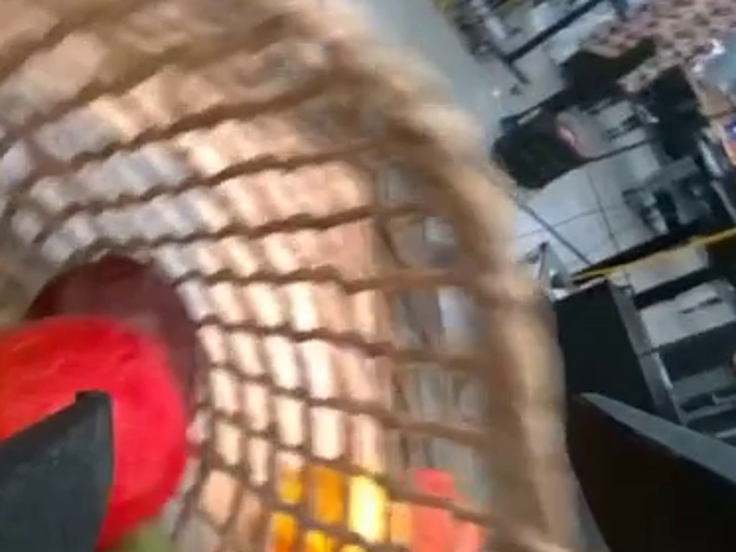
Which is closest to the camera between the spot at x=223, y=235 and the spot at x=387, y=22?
the spot at x=223, y=235
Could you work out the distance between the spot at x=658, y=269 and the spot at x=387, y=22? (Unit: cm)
189.1cm
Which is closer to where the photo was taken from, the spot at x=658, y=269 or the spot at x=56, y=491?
the spot at x=56, y=491
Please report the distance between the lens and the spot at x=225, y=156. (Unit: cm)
25.8cm
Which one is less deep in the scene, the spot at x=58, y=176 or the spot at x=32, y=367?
the spot at x=32, y=367
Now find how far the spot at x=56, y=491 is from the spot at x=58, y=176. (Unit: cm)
25.0cm
